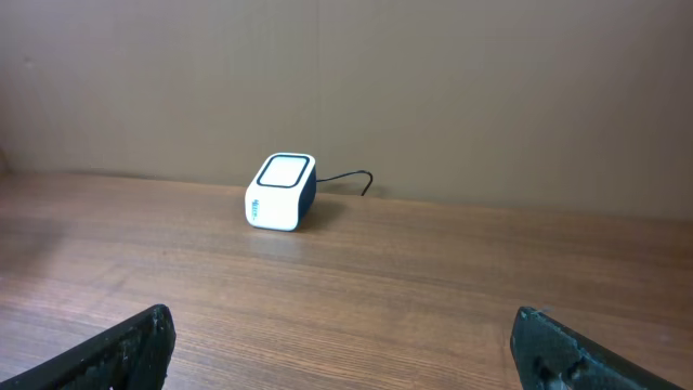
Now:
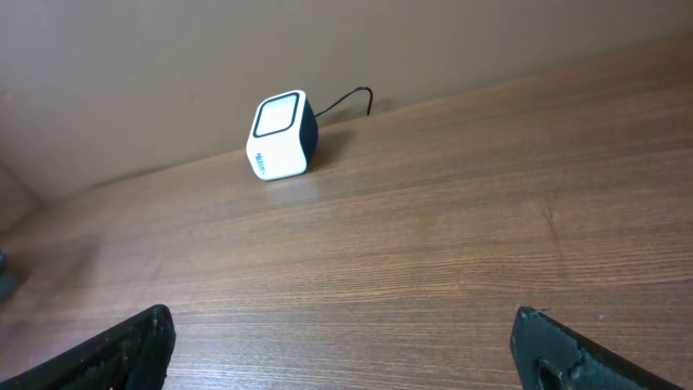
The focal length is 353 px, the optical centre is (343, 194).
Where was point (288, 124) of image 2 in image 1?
[292, 183]
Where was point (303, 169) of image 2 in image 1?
[292, 228]
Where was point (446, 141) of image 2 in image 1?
[427, 244]
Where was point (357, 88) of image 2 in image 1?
[360, 170]
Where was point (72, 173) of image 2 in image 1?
[55, 152]
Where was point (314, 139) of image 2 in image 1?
[310, 202]
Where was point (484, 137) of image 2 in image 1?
[460, 251]
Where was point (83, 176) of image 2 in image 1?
[67, 158]
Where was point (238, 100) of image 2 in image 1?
[250, 143]
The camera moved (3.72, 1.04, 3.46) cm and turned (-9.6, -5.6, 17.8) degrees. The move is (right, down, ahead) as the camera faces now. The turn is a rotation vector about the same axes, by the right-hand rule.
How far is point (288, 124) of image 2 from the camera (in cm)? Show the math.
In image 1: (292, 183)
Lens distortion: small
Corrected for the turn = (292, 183) rotated by (9.6, 5.6, -17.8) degrees = (316, 135)
Parallax in x = 316 - 288 = 28 px
Pixels from centre = 316 - 343 = -27 px
Depth = (focal length * move right - pixels from centre * move ahead) / parallax = (353 * 3.72 - (-27) * 3.46) / 28 = (1313.16 - (-93.42)) / 28 = 1406.58 / 28 = 50.2 cm
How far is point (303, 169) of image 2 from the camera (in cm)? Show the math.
In image 1: (292, 228)
Lens distortion: small
Corrected for the turn = (292, 228) rotated by (9.6, 5.6, -17.8) degrees = (330, 178)
Parallax in x = 330 - 303 = 27 px
Pixels from centre = 330 - 343 = -13 px
Depth = (focal length * move right - pixels from centre * move ahead) / parallax = (353 * 3.72 - (-13) * 3.46) / 27 = (1313.16 - (-44.98)) / 27 = 1358.14 / 27 = 50.3 cm
